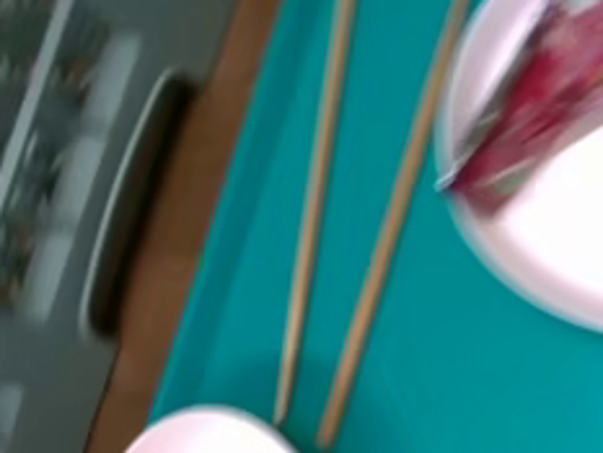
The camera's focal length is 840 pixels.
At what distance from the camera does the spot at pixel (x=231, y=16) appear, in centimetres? Around 48.4 cm
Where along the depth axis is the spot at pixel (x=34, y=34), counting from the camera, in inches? Around 20.9 in
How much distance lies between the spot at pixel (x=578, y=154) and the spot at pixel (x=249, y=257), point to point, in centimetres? Around 15.9 cm
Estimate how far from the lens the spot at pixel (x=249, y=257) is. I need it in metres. Around 0.426 m
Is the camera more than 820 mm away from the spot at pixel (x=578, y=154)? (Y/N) N
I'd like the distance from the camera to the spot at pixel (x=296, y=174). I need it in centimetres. Around 42.6 cm
